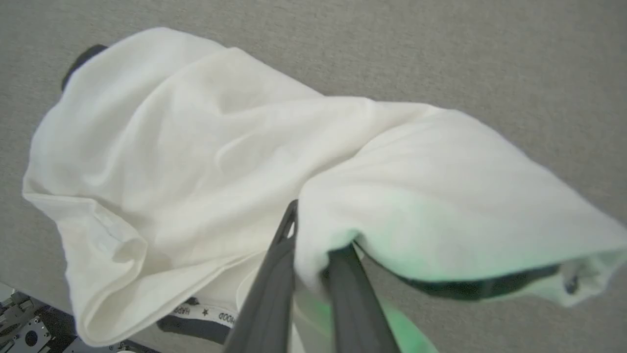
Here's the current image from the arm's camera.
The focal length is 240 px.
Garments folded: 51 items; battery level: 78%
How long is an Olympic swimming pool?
An Olympic swimming pool is 50 metres long.
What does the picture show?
A gripper is holding a crumpled white cloth item above a grey surface.
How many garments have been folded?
51 garments have been folded.
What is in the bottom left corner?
It is some dark and metallic mechanical equipment.
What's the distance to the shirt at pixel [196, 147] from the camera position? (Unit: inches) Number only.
5.6
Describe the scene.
A white piece of fabric, which looks like a garment, lies crumpled on a plain grey surface. Dark gripper fingers reach in from the bottom and hold part of it up. Some metal and dark mechanical parts show in the bottom left corner.
